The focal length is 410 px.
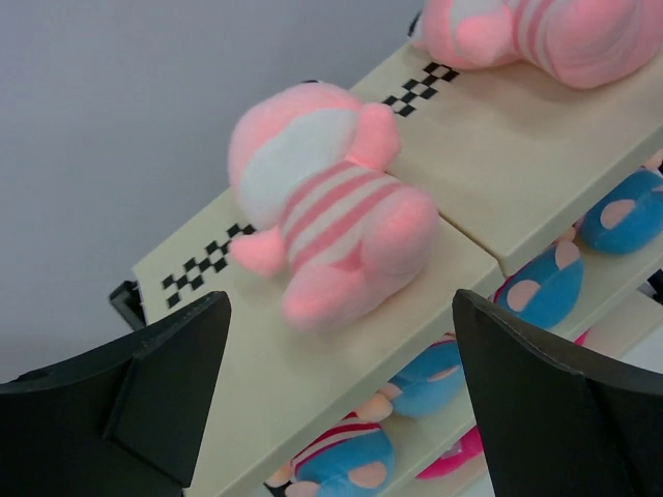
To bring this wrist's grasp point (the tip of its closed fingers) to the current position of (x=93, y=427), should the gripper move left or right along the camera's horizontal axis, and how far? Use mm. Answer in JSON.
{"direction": "left", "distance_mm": 43}

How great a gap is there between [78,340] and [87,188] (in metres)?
0.239

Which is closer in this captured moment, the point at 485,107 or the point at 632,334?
the point at 485,107

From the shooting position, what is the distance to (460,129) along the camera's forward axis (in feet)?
0.990

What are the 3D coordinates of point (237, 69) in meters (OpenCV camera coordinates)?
(-0.121, -0.219, 0.491)

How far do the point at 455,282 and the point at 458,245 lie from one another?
25mm

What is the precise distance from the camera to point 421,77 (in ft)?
1.177

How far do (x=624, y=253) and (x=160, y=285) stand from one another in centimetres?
43.0

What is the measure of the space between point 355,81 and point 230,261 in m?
0.367

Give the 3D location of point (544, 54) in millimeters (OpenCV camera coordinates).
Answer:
(125, -118, 242)

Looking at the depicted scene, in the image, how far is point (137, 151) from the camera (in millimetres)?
482

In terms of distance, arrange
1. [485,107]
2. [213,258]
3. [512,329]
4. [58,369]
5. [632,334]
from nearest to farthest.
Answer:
1. [58,369]
2. [512,329]
3. [485,107]
4. [213,258]
5. [632,334]

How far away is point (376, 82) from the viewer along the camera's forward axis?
0.382 metres

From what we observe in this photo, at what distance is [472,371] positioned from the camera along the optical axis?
126 millimetres

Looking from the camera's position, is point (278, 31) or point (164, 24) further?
point (278, 31)

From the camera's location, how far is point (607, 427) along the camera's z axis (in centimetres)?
6.2

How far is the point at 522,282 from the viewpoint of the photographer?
34.3cm

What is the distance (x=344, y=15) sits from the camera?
52.1 centimetres

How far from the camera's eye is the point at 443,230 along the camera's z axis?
259 mm

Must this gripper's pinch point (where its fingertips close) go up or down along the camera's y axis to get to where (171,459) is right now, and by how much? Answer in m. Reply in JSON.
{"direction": "down", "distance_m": 0.034}

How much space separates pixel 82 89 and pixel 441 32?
1.213 ft

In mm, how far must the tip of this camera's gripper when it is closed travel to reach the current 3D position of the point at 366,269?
67

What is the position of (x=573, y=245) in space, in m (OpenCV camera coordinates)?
(0.211, -0.003, 0.357)

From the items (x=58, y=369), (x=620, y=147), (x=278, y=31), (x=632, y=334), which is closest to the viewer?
(x=58, y=369)

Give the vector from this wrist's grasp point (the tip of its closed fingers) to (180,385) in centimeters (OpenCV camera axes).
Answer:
(-4.2, 1.7, -4.3)

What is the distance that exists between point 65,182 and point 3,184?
5.6 centimetres

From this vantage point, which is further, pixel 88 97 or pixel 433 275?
pixel 88 97
